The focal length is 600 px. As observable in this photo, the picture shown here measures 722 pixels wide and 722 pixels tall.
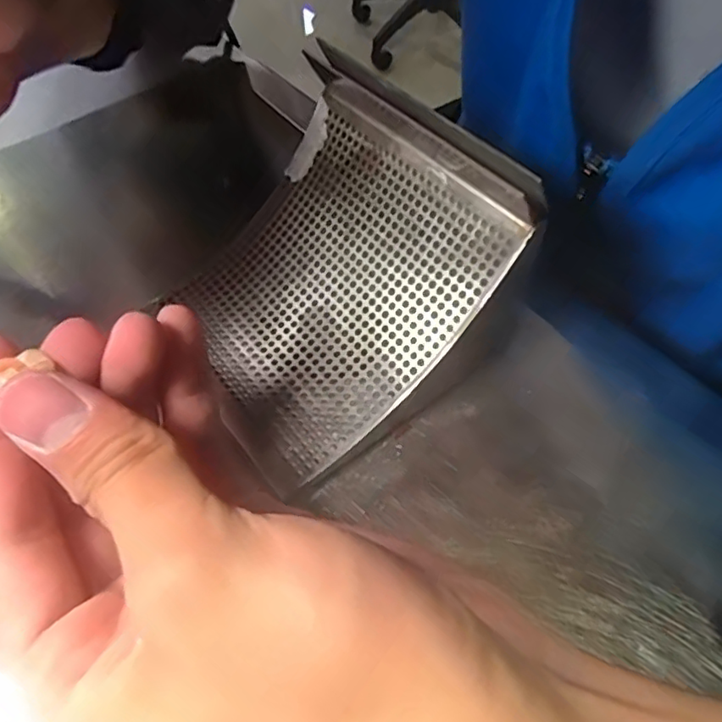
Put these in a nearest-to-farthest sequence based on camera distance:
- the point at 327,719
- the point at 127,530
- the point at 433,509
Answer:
the point at 327,719, the point at 127,530, the point at 433,509

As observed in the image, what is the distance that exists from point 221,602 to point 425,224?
5.21 inches

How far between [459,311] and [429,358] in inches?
0.69

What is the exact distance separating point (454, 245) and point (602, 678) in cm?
12.1

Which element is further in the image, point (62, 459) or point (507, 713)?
point (62, 459)

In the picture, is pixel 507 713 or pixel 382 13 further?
pixel 382 13

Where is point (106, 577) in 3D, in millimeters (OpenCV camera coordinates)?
(-62, 53, 146)

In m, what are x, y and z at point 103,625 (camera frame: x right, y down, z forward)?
(-0.055, 0.056, 0.129)

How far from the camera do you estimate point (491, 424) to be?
201 millimetres

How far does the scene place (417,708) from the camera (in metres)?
0.096

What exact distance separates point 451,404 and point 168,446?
10.2 centimetres

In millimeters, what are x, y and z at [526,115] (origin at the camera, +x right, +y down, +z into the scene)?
(66, -98, 241)

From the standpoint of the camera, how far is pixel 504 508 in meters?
0.184

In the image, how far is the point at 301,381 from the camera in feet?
0.662

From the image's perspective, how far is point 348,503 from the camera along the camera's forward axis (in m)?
0.187

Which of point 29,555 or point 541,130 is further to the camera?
point 541,130

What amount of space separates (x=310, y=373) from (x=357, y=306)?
28 mm

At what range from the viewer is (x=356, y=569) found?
0.106 metres

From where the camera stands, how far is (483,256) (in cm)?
18.1

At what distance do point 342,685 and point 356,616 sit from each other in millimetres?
10

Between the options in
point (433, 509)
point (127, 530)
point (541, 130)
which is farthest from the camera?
point (541, 130)

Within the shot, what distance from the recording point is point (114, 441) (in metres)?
0.130

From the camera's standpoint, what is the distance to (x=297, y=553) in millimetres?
108
